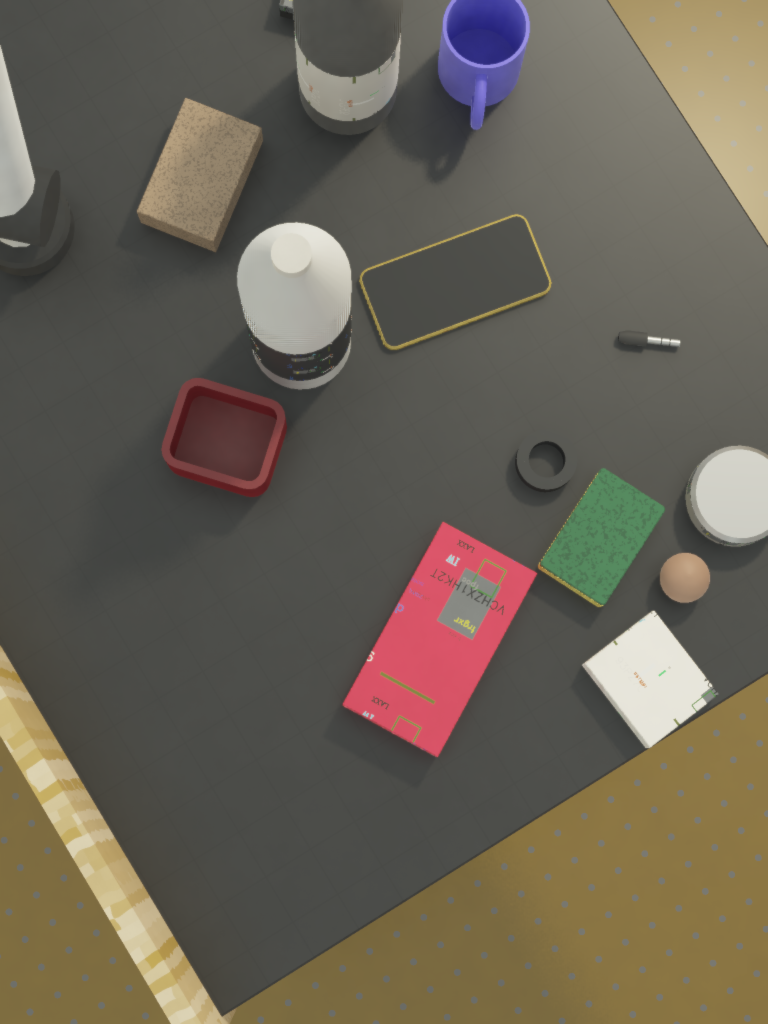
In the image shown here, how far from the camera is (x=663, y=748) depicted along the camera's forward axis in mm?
2667

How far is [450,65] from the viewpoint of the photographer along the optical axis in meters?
1.784

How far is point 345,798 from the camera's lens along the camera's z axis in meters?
1.773

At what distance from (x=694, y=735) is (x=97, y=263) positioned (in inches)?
46.55

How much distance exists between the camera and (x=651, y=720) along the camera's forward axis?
1.759m

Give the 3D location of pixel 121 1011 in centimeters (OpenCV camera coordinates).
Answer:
(-33.3, 63.3, 261.5)

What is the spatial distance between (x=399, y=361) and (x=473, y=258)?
0.112 meters

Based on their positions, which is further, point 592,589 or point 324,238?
point 592,589

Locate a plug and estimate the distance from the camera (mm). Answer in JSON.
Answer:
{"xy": [645, 339], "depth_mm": 1814}

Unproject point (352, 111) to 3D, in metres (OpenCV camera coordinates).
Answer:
(-0.027, -0.345, 1.780)

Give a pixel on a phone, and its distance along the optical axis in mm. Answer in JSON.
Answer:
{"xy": [455, 282], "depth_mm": 1822}

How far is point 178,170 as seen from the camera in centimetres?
179.9

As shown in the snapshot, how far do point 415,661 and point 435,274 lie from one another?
1.130 ft

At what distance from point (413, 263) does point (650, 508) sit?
0.301m

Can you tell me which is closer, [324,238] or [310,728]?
[324,238]

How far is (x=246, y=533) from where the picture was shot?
1.800 metres

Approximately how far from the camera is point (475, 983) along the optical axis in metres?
2.626

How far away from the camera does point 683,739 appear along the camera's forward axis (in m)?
2.669
